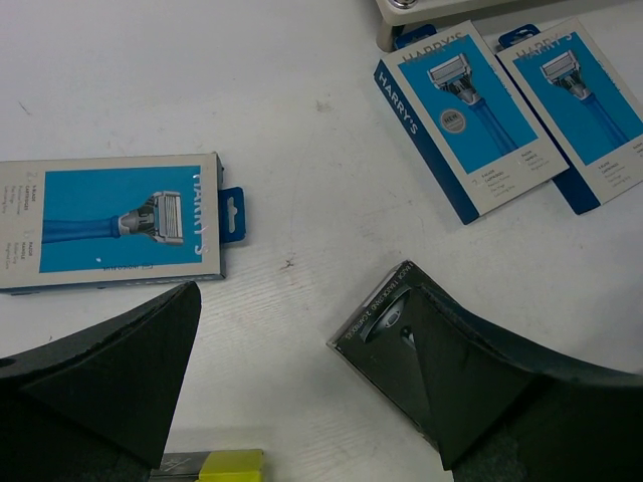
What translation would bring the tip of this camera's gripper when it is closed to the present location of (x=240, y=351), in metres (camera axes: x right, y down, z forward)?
(-0.066, 0.078, 0.205)

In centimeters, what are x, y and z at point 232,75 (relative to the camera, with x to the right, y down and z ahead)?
(-9.2, -17.9, 41.5)

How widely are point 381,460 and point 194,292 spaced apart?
28.2cm

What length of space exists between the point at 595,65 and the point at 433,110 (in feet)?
0.643

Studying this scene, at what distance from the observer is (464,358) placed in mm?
96

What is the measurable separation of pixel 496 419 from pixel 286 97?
39.2cm

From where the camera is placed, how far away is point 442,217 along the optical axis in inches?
15.78

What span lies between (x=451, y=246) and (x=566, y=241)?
12.5cm

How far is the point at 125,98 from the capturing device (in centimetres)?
39.7

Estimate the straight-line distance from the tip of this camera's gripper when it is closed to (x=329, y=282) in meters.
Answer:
0.227

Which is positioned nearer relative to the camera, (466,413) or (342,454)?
(466,413)

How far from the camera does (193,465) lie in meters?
0.296

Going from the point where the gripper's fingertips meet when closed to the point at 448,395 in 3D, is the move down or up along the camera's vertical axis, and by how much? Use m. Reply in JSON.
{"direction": "down", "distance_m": 0.024}

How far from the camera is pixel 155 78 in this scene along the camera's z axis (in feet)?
1.330

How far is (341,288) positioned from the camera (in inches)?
14.77

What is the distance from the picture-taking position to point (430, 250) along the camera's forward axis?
0.392m

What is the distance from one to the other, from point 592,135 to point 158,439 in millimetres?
466

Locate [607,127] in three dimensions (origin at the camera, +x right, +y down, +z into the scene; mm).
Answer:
(298, -123, 403)

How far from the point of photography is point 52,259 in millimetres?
325

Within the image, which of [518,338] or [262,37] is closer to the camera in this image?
[518,338]

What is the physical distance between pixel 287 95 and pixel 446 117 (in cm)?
16.4

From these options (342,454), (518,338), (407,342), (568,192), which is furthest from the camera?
(568,192)

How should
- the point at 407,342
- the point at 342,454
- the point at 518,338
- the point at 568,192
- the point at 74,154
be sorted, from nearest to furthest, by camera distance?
the point at 518,338 < the point at 407,342 < the point at 342,454 < the point at 74,154 < the point at 568,192

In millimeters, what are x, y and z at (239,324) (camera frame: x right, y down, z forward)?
(-73, 72, 359)

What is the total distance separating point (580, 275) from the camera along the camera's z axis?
40.0 cm

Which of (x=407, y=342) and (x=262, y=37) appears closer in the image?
(x=407, y=342)

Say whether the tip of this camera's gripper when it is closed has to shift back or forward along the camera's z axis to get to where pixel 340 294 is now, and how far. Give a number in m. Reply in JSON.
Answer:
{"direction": "forward", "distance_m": 0.224}
